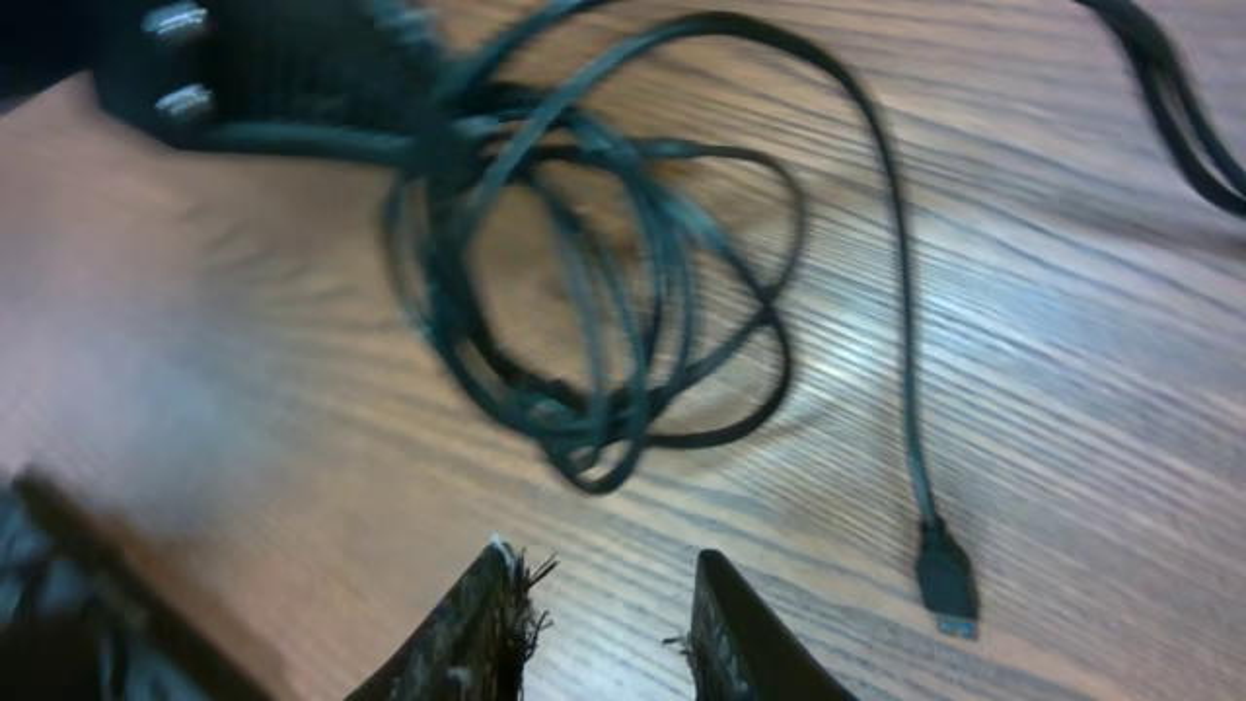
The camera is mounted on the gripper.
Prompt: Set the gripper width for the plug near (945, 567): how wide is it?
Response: 17 mm.

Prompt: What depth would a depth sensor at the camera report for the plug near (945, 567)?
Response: 215 mm.

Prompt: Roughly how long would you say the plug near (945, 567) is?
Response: 39 mm.

